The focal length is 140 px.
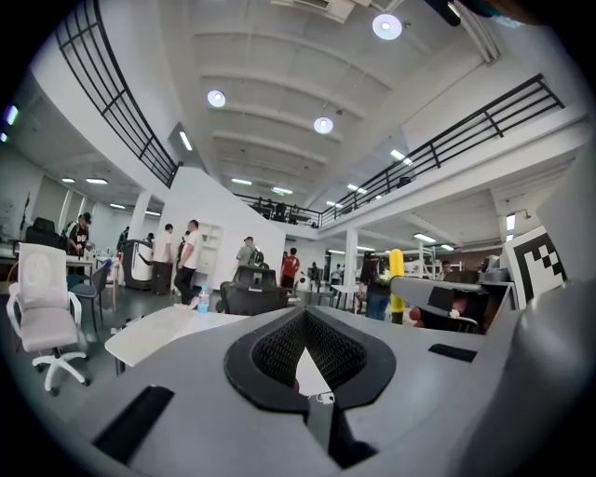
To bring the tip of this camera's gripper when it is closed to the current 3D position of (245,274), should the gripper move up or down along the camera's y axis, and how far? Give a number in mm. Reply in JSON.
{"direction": "down", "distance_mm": 216}

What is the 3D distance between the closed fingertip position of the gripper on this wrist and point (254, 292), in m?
1.018

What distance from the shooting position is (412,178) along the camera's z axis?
264.8 cm

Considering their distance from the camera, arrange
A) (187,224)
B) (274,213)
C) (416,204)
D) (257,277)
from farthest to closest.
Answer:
(274,213), (187,224), (416,204), (257,277)

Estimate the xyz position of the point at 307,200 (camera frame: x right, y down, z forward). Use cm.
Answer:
(35.2, -187.7, 690.7)

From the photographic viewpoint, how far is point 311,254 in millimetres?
5737

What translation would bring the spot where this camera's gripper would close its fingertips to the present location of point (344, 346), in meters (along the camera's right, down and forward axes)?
(0.016, 0.006, -0.046)

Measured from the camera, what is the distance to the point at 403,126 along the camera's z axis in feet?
7.939

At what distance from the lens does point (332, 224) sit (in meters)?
4.550

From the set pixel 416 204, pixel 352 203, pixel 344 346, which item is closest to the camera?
pixel 344 346

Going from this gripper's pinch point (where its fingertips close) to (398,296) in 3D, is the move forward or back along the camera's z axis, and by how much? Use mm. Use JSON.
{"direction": "forward", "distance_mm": 33}

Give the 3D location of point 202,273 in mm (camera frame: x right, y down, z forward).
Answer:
(-2535, 915, 3149)

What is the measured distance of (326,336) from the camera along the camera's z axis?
76 millimetres

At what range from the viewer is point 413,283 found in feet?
0.414

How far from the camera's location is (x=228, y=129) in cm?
399.7

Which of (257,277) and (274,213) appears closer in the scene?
(257,277)

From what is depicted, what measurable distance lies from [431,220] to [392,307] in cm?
422.2

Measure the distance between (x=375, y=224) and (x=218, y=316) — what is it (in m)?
3.900

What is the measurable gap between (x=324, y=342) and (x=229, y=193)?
170.68 inches

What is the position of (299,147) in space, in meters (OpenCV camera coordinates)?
(-0.053, -3.480, 4.859)

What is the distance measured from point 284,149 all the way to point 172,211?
13.992 ft

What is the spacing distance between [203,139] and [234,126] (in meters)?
1.166

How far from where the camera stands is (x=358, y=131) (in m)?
3.754

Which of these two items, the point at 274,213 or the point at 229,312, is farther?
the point at 274,213

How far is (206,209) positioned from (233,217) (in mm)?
794

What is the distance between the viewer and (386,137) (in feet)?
9.888
